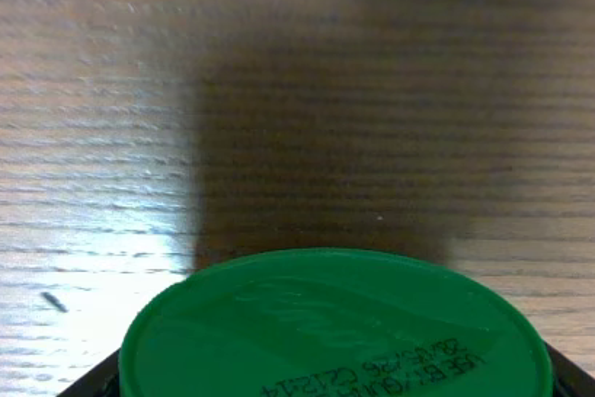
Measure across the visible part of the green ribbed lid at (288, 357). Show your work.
True size ~ 6.4 cm
Edge pixels: (120, 357), (547, 357)
Size in pixels = 547 - 120 = 427 px
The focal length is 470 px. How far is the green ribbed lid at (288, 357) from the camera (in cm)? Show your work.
Depth = focal length * true size / size in pixels = 470 * 6.4 / 427 = 7.0 cm
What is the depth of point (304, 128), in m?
0.113
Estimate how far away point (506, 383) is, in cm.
6.7
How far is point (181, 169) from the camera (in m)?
0.112
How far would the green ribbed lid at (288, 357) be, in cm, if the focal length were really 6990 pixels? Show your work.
Depth = focal length * true size / size in pixels = 6990 * 6.4 / 427 = 104.8 cm
